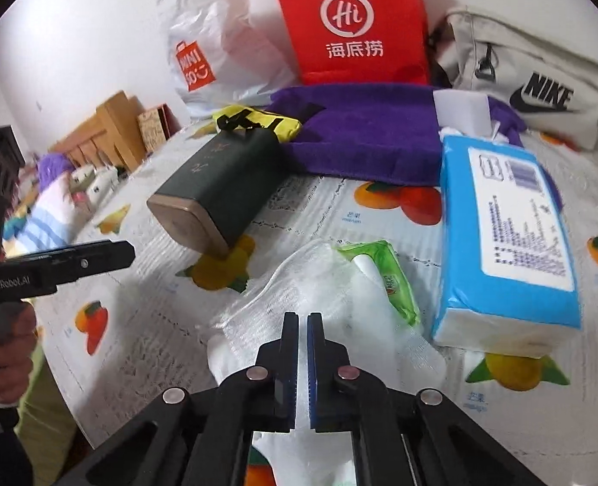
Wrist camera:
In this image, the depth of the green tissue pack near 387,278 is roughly 6.2 in.
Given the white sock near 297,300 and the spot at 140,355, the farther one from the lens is the spot at 140,355.
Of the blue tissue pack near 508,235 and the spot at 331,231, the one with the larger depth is the spot at 331,231.
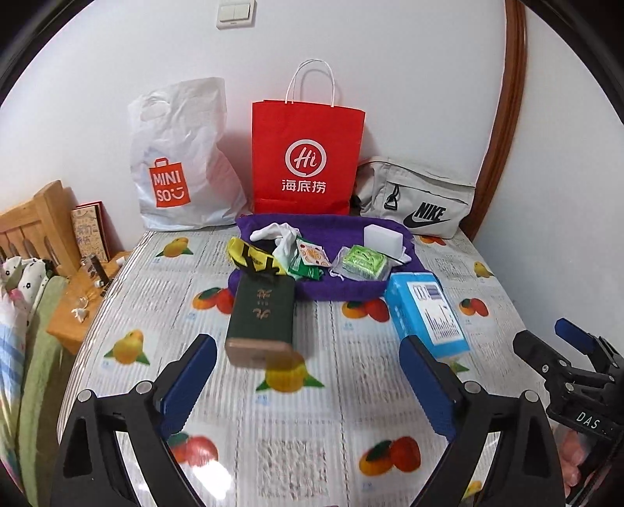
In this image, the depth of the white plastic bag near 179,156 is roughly 14.0 in.
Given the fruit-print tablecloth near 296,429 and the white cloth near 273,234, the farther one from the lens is the white cloth.
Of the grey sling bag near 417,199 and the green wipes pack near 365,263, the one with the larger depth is the grey sling bag.
